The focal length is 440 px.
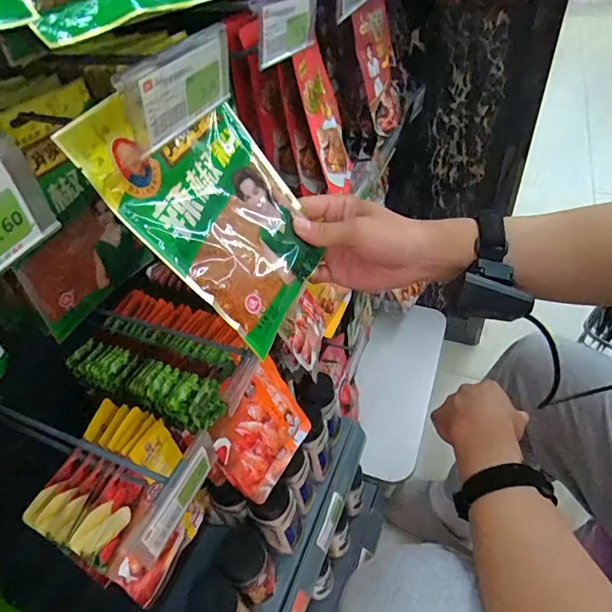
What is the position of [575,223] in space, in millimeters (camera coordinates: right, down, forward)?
(241, -74, 393)

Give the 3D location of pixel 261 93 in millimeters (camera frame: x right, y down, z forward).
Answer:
(-52, -246, 509)

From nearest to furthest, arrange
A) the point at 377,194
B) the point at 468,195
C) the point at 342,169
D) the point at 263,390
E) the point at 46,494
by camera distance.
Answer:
the point at 46,494 < the point at 263,390 < the point at 342,169 < the point at 377,194 < the point at 468,195

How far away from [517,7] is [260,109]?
34.87 inches

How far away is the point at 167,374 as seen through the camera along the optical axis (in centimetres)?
46.1

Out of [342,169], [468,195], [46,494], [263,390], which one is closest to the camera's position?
[46,494]

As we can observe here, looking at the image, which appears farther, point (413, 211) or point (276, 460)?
point (413, 211)

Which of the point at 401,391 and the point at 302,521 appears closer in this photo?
the point at 302,521

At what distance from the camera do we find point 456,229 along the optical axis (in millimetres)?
395

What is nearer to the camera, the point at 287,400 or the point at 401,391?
the point at 287,400

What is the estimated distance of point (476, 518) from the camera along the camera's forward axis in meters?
0.357

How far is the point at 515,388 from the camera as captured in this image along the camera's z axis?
0.683 meters

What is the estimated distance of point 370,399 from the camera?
0.981 m

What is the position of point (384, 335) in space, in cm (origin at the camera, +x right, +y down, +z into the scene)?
(17.3, 6.6, 97.2)

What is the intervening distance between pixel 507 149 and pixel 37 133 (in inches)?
36.96

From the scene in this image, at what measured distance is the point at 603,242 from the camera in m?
0.389

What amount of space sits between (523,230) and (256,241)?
0.247 m

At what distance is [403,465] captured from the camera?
936 millimetres

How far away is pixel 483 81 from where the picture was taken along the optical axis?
89.1 centimetres

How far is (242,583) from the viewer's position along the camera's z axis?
53.6 cm

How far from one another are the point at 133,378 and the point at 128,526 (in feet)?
0.454

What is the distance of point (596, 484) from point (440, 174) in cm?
73.7

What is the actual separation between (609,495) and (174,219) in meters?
0.570
